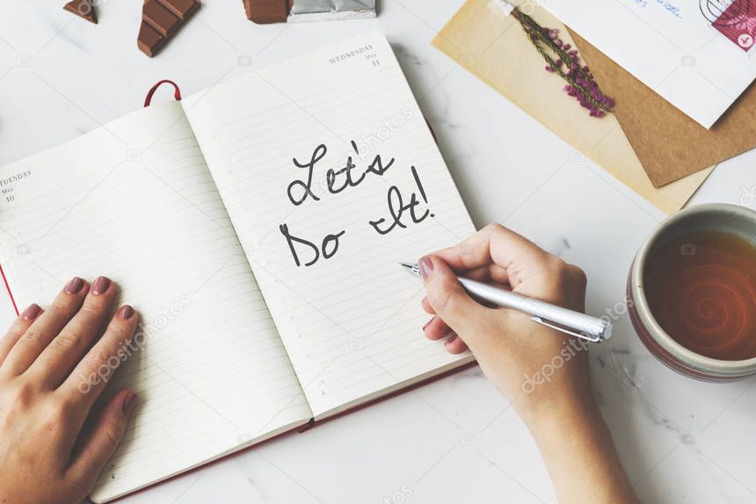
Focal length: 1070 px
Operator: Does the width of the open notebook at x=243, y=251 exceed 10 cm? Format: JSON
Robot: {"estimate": true}
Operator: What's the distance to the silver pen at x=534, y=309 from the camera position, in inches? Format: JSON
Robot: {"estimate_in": 23.6}
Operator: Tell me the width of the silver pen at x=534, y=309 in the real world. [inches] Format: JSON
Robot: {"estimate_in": 0.4}
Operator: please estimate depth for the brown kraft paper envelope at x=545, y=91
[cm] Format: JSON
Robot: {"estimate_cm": 71.1}
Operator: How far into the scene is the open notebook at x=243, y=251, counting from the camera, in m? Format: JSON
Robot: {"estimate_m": 0.672}
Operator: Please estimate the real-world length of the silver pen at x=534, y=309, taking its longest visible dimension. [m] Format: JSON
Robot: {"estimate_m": 0.123}
